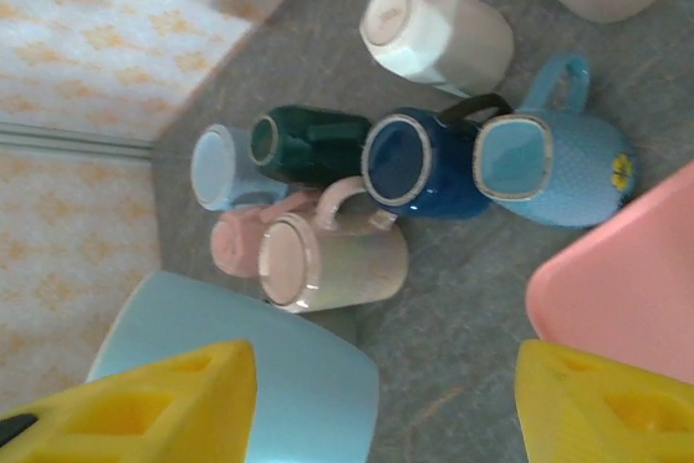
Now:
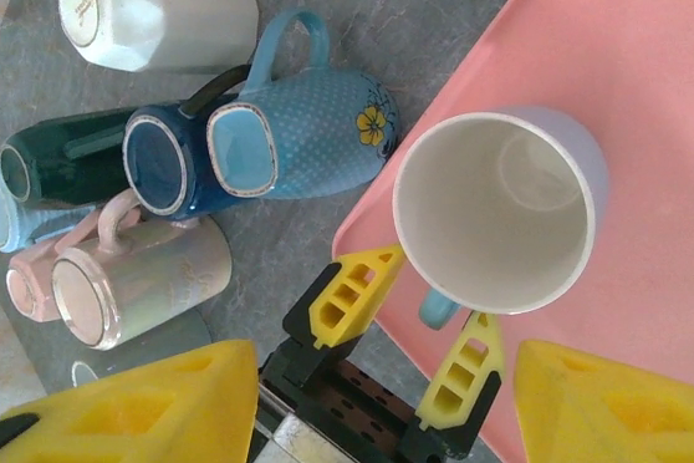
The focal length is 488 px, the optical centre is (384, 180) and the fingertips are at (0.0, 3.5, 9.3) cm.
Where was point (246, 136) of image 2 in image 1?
[522, 145]
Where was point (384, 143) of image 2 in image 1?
[625, 192]
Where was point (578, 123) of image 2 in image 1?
out of view
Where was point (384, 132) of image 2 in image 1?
[628, 182]
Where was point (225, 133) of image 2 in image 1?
[500, 139]
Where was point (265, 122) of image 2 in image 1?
[549, 136]
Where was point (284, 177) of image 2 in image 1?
[549, 190]
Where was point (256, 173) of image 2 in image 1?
[522, 180]
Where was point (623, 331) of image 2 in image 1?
out of view
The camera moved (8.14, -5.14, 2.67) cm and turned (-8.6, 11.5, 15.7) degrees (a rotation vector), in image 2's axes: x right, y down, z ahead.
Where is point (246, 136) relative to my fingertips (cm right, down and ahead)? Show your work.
Match in image 1: (522, 145)
Lens distortion: small
Corrected for the turn = (522, 145) rotated by (8.6, -11.5, -15.7) degrees = (400, 50)
Disparity in x = 400 - 246 = 154 px
Pixels from centre = 400 - 384 = 16 px
Depth = (focal length * move right - pixels from centre * move ahead) / disparity = (488 * 8.14 - 16 * 2.67) / 154 = (3972.32 - 42.72) / 154 = 3929.6 / 154 = 25.5 cm
Right of the camera = (x - centre x) * depth / focal length = (246 - 384) * 25.5 / 488 = -7.2 cm
Down from the camera = (y - centre y) * depth / focal length = (136 - 180) * 25.5 / 488 = -2.3 cm
From the fingertips = (right, down, depth) - fingertips = (-7.2, -2.3, 25.5) - (0.0, 3.5, 9.3) = (-7.2, -5.8, 16.2) cm
Between the fingers? no
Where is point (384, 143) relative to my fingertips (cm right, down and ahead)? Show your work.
Match in image 1: (625, 192)
Lens distortion: small
Corrected for the turn = (625, 192) rotated by (8.6, -11.5, -15.7) degrees = (502, 72)
Disparity in x = 502 - 384 = 118 px
Pixels from centre = 502 - 384 = 118 px
Depth = (focal length * move right - pixels from centre * move ahead) / disparity = (488 * 8.14 - 118 * 2.67) / 118 = (3972.32 - 315.06) / 118 = 3657.26 / 118 = 31.0 cm
Right of the camera = (x - centre x) * depth / focal length = (384 - 384) * 31.0 / 488 = 0.0 cm
Down from the camera = (y - centre y) * depth / focal length = (143 - 180) * 31.0 / 488 = -2.4 cm
From the fingertips = (right, down, depth) - fingertips = (0.0, -2.4, 31.0) - (0.0, 3.5, 9.3) = (0.0, -5.9, 21.7) cm
Between the fingers? no
